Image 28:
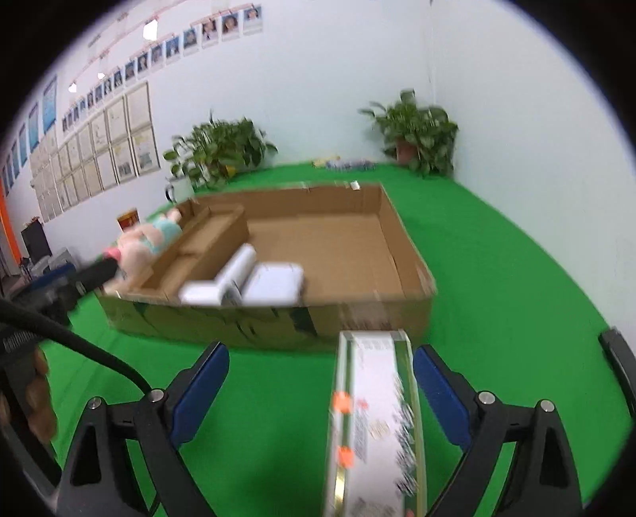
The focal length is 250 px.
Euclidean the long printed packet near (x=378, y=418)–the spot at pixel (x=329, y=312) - 3.5 inches
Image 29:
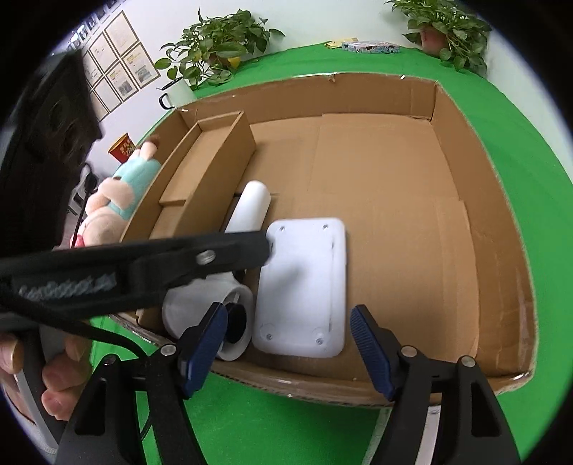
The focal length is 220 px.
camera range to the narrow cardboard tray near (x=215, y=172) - 7.9 inches
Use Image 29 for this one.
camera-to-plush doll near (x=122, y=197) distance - 7.1 inches
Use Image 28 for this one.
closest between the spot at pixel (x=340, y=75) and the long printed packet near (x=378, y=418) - The long printed packet near (x=378, y=418)
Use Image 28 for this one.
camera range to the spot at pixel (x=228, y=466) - 5.5 inches
